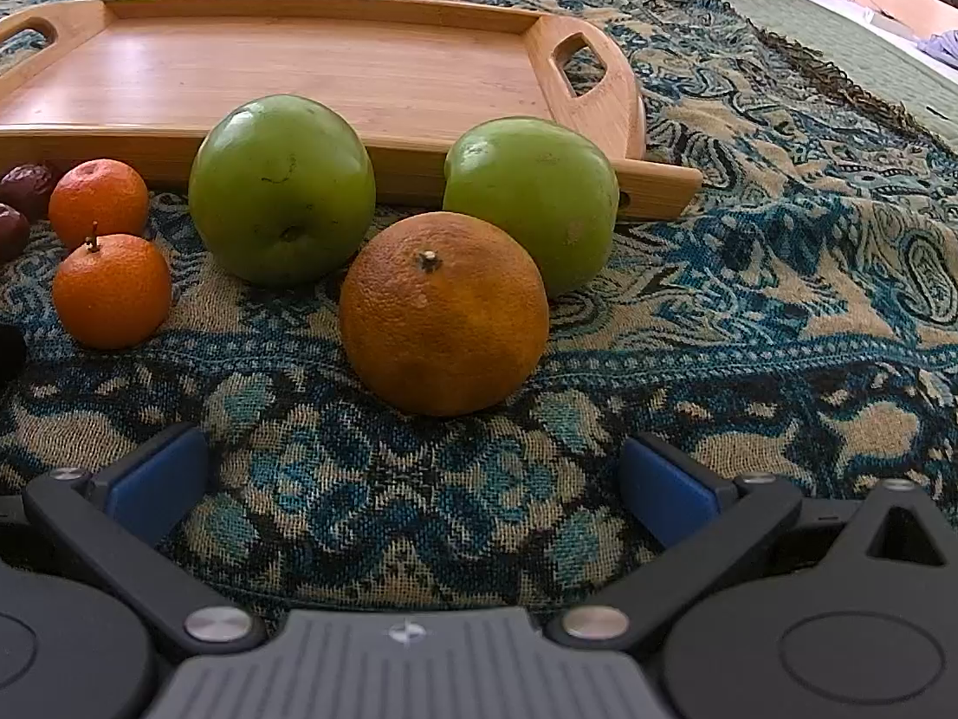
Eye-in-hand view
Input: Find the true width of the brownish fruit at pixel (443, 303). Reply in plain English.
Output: The true width of the brownish fruit at pixel (443, 303) is 49 mm.
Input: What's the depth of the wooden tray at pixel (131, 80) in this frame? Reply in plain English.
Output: The estimated depth of the wooden tray at pixel (131, 80) from the camera is 318 mm.
